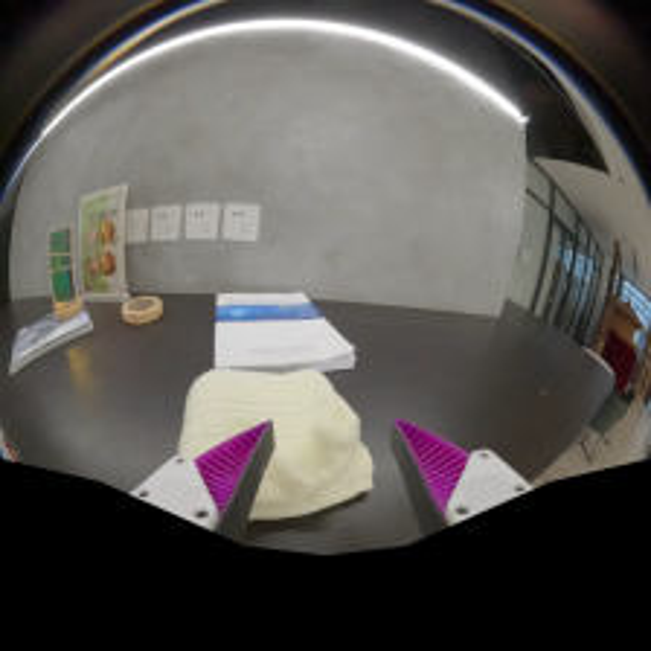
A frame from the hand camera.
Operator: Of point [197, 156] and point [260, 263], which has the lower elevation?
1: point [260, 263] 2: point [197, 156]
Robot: 1
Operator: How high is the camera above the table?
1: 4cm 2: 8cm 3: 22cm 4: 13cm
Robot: 3
